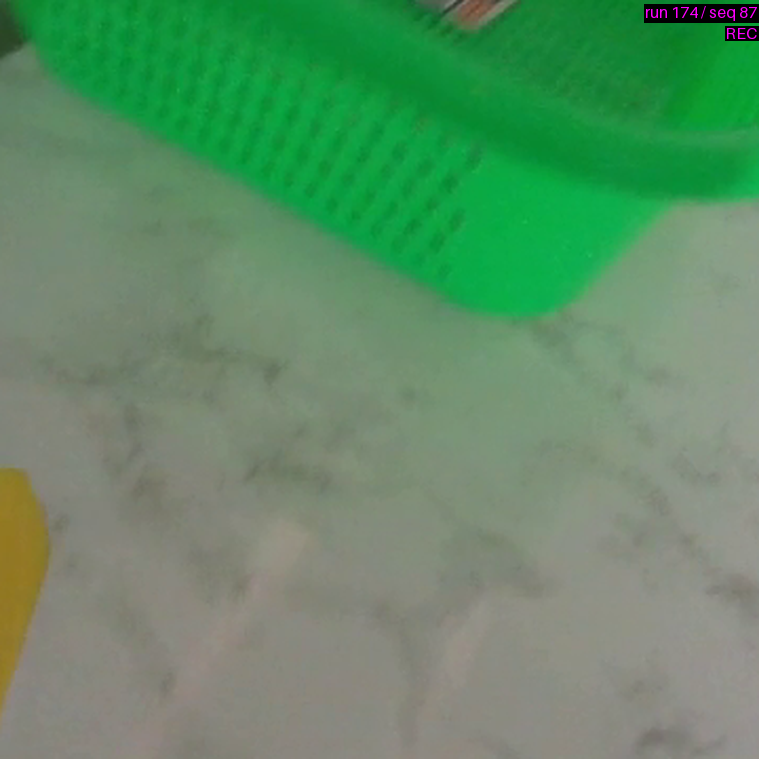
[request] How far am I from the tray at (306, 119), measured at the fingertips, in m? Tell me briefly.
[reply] 0.133 m from the fingertips.
